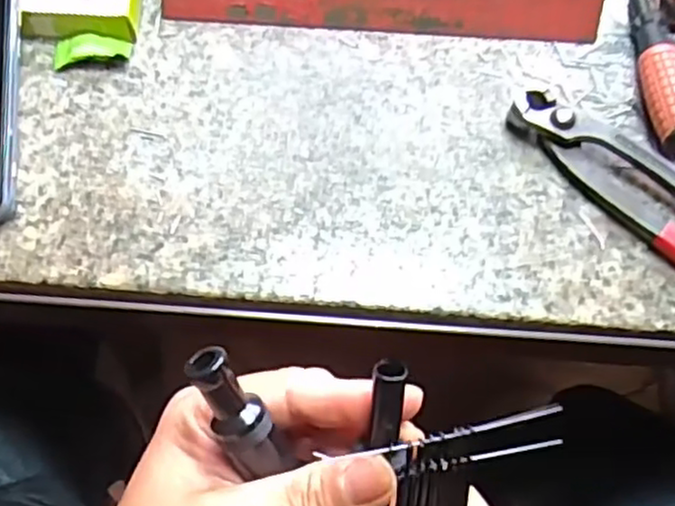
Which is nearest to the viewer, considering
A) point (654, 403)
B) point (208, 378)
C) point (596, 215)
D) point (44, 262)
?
point (208, 378)

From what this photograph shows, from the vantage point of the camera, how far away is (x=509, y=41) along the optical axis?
15.15 inches

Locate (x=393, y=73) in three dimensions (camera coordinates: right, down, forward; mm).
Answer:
(29, -94, 371)

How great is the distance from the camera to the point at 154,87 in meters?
0.36

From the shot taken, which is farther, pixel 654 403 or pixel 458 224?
pixel 654 403

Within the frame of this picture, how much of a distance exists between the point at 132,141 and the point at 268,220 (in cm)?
8.1

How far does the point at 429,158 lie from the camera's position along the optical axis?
13.89 inches

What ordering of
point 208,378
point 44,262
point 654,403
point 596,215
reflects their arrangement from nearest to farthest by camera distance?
point 208,378
point 44,262
point 596,215
point 654,403

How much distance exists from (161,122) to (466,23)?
0.558ft

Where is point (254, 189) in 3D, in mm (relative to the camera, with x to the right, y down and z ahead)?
(-41, -30, 338)

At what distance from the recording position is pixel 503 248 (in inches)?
13.24

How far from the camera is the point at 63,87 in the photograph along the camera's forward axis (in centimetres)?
35.3

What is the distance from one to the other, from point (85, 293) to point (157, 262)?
0.04 metres

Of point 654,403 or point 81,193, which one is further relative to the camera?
point 654,403

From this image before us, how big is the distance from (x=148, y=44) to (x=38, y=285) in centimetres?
14.1

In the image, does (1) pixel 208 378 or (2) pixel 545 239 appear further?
(2) pixel 545 239

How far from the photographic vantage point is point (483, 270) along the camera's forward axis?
0.33 metres

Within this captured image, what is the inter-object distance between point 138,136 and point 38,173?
0.168 ft

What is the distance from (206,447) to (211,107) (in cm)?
19.3

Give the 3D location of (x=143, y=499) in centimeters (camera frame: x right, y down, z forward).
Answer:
(-6.1, 7.7, 21.3)

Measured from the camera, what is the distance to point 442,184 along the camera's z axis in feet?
1.14

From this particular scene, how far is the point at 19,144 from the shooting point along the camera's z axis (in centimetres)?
33.4

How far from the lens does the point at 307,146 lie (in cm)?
35.0
